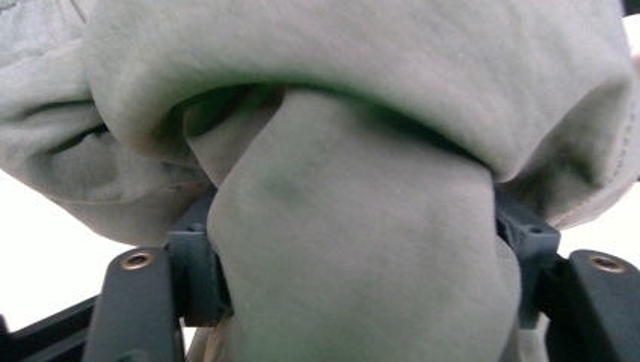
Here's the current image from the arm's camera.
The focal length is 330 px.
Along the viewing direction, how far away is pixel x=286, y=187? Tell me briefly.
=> Looking through the camera, pixel x=286, y=187 is about 59 millimeters away.
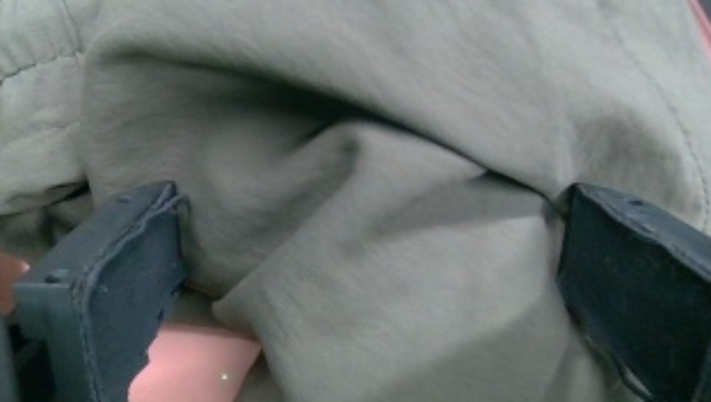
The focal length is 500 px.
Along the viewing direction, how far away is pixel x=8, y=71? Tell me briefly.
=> Looking through the camera, pixel x=8, y=71 is about 95 millimeters away.
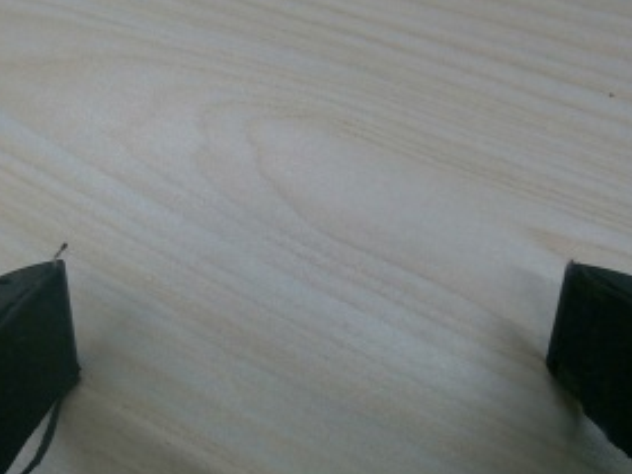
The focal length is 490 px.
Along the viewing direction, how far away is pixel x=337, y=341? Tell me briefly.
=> Looking through the camera, pixel x=337, y=341 is about 115 millimeters away.
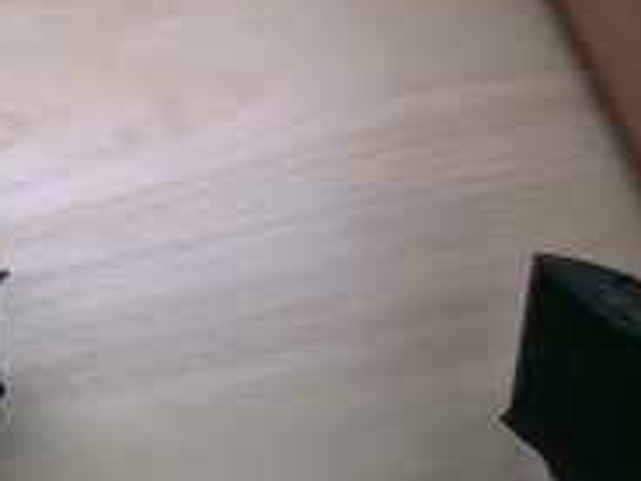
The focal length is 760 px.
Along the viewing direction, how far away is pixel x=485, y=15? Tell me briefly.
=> Looking through the camera, pixel x=485, y=15 is about 157 millimeters away.
